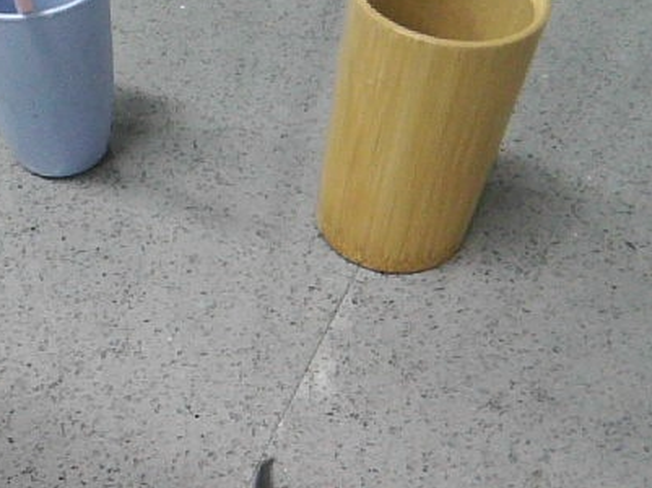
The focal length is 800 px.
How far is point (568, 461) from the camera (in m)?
0.347
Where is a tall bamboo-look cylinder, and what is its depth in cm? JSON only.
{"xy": [439, 43], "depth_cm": 30.4}
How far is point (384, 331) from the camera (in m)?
0.388
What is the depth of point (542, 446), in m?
0.351
